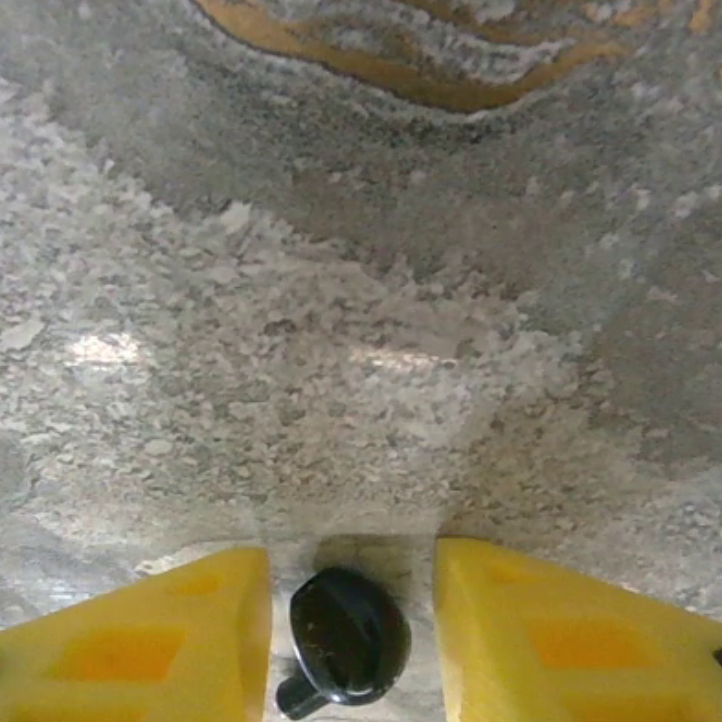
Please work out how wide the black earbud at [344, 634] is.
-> 0.6 in
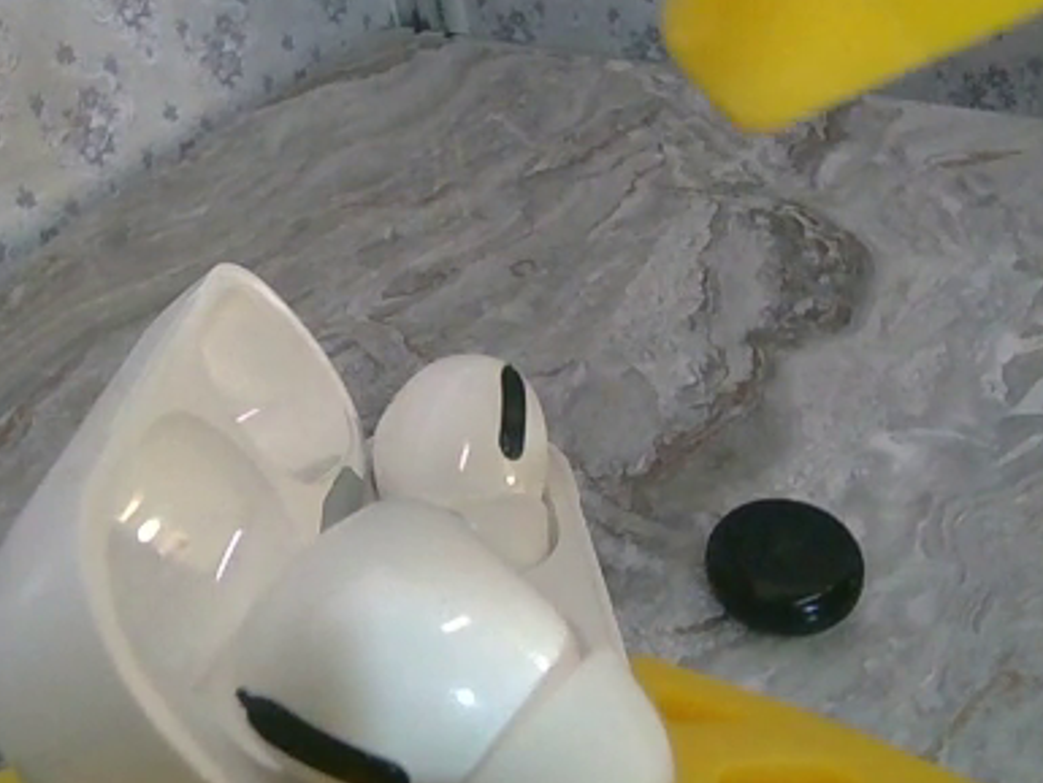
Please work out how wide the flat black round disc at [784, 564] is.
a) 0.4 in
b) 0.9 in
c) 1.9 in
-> c
